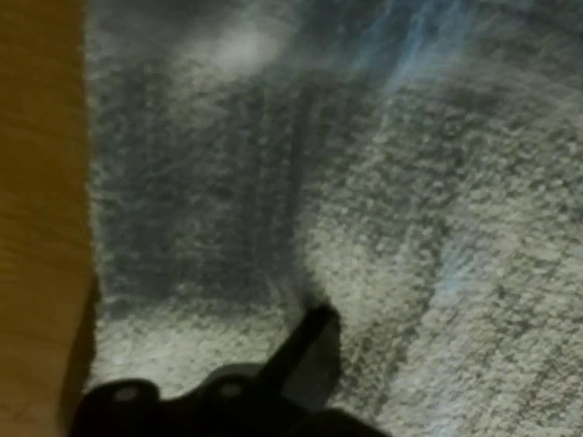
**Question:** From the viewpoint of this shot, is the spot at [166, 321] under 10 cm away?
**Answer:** No.

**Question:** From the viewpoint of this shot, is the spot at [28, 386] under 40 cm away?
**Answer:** Yes.

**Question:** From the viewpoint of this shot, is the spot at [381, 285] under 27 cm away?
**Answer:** Yes.

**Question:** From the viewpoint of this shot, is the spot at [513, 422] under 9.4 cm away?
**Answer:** No.

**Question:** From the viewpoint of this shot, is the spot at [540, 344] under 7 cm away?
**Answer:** No.

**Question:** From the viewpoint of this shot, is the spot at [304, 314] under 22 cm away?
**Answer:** Yes.

